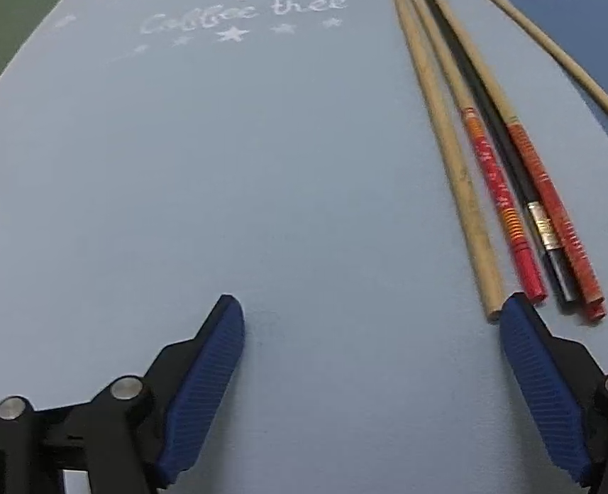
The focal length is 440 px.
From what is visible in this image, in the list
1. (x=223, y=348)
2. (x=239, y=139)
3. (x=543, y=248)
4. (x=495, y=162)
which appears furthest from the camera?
(x=239, y=139)

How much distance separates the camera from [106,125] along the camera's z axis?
0.189 meters

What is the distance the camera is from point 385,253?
140 millimetres

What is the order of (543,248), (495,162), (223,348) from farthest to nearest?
1. (495,162)
2. (543,248)
3. (223,348)

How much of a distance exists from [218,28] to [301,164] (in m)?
0.124

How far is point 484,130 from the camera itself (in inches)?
6.48

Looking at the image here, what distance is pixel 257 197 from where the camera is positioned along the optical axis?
0.516ft

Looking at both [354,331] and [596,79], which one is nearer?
[354,331]

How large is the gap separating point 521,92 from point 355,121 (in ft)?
0.274

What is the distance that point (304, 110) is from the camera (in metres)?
0.181

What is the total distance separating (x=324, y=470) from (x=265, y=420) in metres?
0.021

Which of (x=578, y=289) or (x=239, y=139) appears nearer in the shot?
(x=578, y=289)

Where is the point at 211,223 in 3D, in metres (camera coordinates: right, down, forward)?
(-0.033, -0.008, 0.153)

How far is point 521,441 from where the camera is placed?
4.03 inches

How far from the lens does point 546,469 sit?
9.7 centimetres

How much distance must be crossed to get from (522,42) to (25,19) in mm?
1602

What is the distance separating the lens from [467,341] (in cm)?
12.1

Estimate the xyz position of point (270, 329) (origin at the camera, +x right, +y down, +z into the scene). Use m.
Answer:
(-0.010, 0.025, 0.130)

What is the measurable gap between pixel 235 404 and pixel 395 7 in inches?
8.91

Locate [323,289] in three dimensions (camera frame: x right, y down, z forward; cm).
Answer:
(0.6, 1.3, 13.6)

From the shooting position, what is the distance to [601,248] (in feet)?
0.425

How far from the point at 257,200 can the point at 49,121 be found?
0.136m

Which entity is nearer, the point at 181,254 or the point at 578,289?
the point at 578,289
